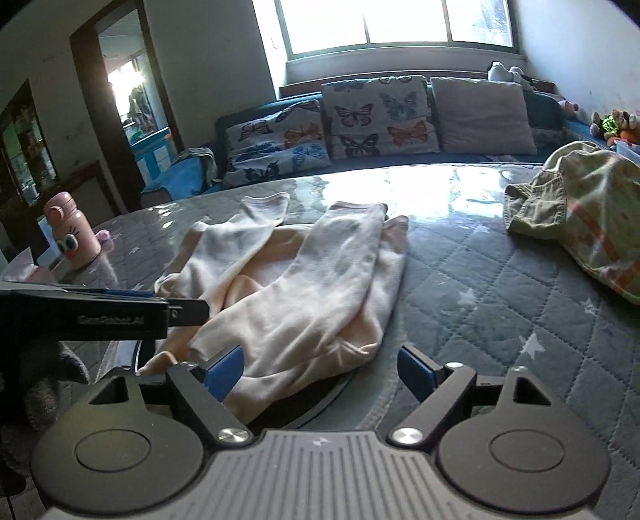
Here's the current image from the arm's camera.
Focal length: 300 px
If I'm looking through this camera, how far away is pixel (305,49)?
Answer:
198.9 cm
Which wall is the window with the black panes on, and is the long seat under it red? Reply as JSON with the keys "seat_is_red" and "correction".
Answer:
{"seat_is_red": false, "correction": "The long seat under the window is blue, and the window panes are bright, not black. The window is on the back wall."}
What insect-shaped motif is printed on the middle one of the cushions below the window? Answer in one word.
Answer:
Butterflies
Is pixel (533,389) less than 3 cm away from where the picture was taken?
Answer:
no
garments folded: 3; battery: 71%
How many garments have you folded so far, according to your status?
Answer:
3 garments
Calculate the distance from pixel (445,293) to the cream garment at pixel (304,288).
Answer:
12.9 cm
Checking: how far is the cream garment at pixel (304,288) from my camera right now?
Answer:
28.0 cm
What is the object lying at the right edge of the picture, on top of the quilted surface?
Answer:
A crumpled plaid garment
